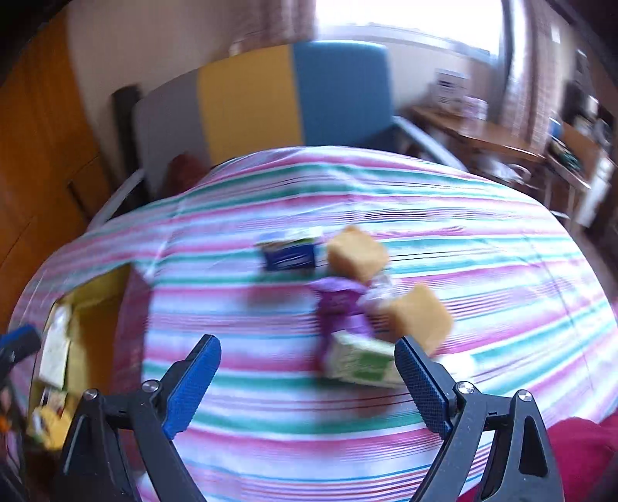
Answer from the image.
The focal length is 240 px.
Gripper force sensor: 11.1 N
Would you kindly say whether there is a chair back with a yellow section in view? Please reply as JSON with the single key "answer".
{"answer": "yes"}
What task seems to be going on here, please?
A gripper seems to be reaching for the small items on the table, perhaps to pick them up and put them in the open box.
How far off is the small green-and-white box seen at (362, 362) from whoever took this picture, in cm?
17.2 centimetres
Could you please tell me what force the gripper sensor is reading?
The gripper force sensor reads 11.1 N.
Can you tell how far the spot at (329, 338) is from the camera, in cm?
21.3 centimetres
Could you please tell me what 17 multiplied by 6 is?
17 multiplied by 6 is 102.
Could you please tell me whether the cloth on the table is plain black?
No, the cloth has colourful stripes.
